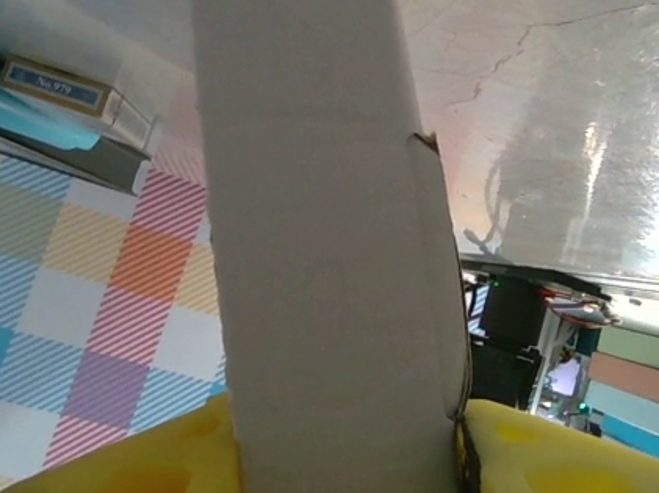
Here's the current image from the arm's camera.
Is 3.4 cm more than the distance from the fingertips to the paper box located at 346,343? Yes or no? yes
